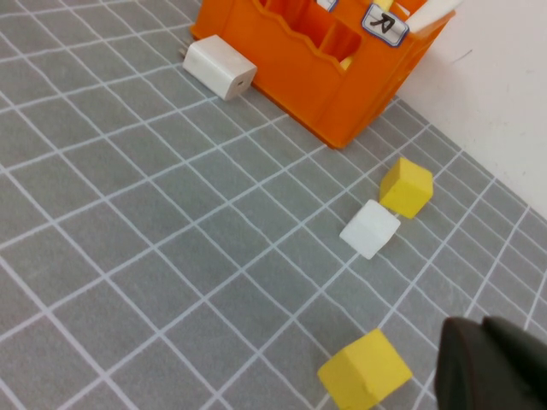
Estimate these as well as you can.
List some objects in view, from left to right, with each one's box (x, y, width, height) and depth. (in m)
1. white cube: [183, 35, 74, 65], 0.464 m
2. orange plastic bin: [191, 0, 264, 148], 0.461 m
3. yellow cube: [318, 329, 94, 81], 0.299 m
4. white cube: [340, 200, 61, 60], 0.406 m
5. yellow cube: [379, 158, 54, 61], 0.456 m

